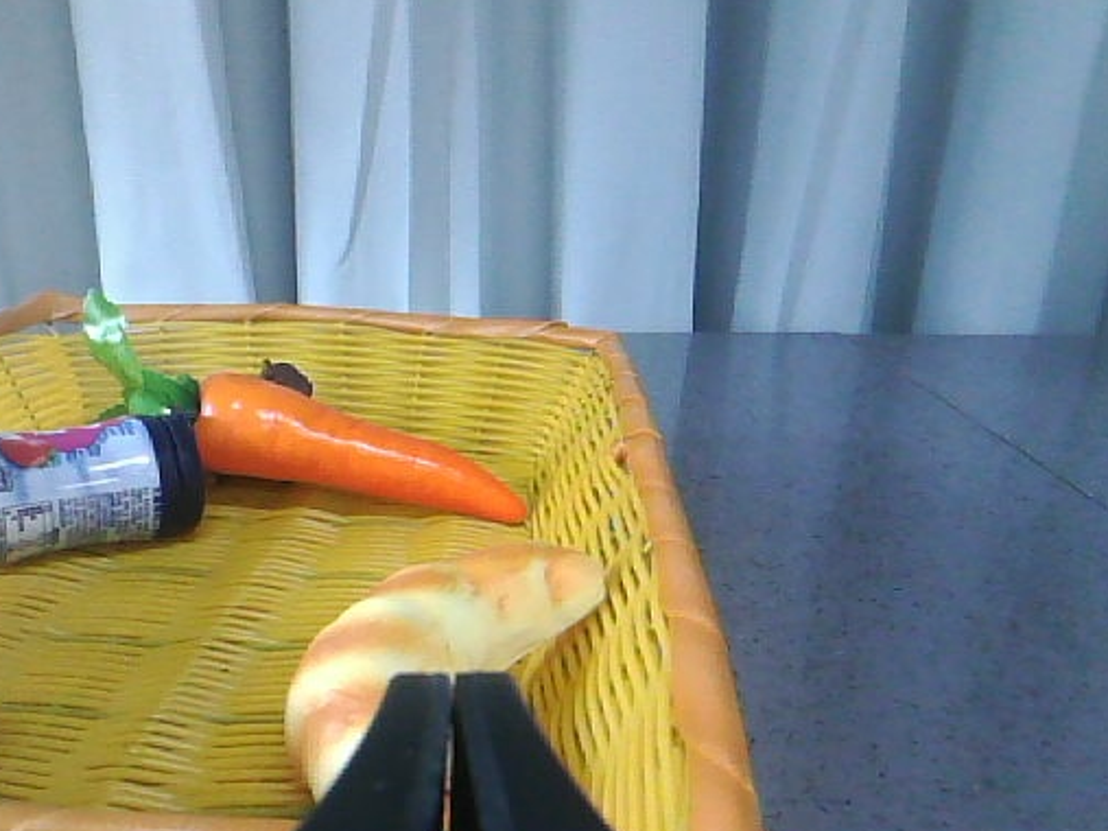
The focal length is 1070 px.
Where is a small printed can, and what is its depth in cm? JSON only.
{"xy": [114, 480], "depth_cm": 39.1}
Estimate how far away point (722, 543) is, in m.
0.45
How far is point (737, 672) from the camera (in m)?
0.35
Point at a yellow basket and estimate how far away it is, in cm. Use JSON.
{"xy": [130, 786], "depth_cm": 28.5}
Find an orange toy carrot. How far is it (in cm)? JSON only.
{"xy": [261, 427], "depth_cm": 42.8}
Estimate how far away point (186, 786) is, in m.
0.29
